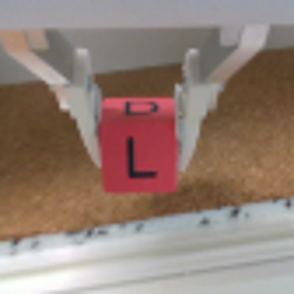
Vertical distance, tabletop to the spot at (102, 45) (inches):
1.2
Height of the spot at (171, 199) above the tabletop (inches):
0.0
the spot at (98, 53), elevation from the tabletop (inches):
0.8
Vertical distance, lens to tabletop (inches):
5.1
